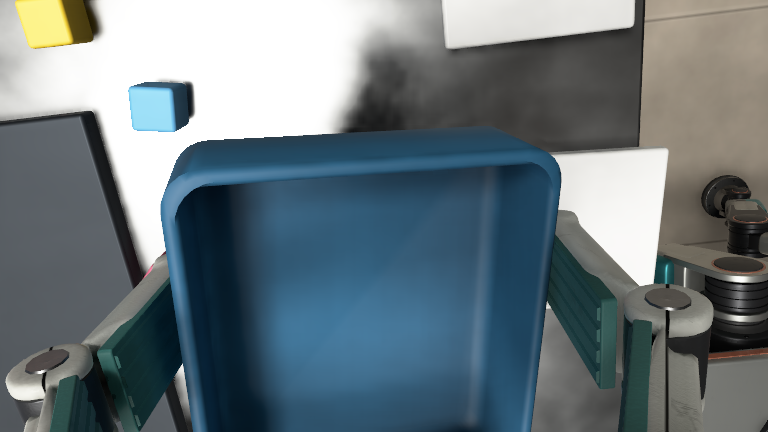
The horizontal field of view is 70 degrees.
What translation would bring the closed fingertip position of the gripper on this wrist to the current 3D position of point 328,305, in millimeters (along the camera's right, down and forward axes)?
(-12, 9, 5)

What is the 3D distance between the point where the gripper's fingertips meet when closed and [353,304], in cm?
1.2

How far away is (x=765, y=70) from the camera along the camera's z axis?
1131 millimetres

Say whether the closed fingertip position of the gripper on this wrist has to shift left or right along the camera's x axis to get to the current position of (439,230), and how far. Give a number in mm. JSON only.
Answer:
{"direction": "right", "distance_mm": 23}

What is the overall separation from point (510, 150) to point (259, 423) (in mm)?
122

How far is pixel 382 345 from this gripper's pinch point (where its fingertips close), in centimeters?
2.9

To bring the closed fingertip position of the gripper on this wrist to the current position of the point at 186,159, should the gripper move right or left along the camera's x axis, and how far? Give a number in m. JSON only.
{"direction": "left", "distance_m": 0.042}

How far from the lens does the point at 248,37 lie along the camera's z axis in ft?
0.830

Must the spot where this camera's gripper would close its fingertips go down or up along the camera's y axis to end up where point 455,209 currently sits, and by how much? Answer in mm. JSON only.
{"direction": "up", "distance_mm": 22}

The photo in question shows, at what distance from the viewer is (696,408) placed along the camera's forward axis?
3.80 inches

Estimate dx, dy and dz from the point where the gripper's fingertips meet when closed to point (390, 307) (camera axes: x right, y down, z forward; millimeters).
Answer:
(8, 10, 11)

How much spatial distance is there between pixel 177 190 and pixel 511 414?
126mm

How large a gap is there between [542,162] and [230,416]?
12.7 centimetres

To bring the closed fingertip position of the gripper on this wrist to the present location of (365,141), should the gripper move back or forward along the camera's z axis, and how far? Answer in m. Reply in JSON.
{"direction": "back", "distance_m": 0.024}

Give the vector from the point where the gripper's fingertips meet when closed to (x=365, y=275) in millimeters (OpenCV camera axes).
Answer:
(0, -1, 5)

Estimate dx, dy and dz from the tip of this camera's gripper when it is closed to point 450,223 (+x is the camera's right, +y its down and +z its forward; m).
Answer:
(0.027, -0.018, 0.005)

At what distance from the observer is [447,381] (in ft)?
0.653

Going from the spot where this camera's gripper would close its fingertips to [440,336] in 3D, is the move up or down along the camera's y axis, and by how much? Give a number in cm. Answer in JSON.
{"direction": "down", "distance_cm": 2.2}

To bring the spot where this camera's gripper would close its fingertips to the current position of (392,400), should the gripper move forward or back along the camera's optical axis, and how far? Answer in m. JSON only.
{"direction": "forward", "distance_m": 0.025}

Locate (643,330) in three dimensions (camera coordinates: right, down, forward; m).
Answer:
(0.051, 0.023, 0.109)
